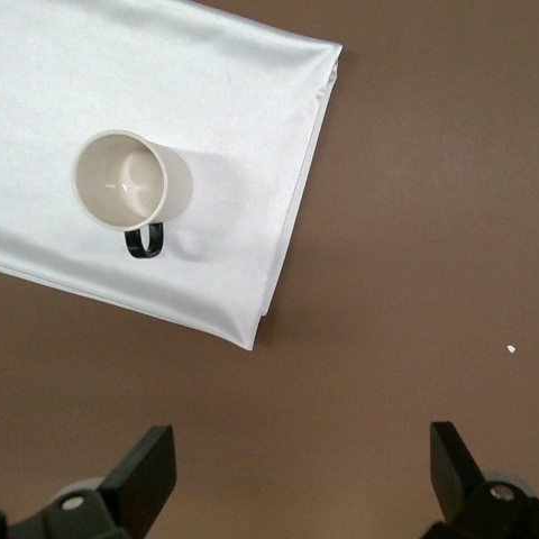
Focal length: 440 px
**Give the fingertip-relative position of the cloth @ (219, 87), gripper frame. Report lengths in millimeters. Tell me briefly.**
110mm left, 225mm up and 341mm forward in the gripper frame.

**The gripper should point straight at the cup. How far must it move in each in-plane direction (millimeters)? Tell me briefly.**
216mm left and 122mm up, then it's aligned.

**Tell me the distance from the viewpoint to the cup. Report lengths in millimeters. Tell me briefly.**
495mm or so.

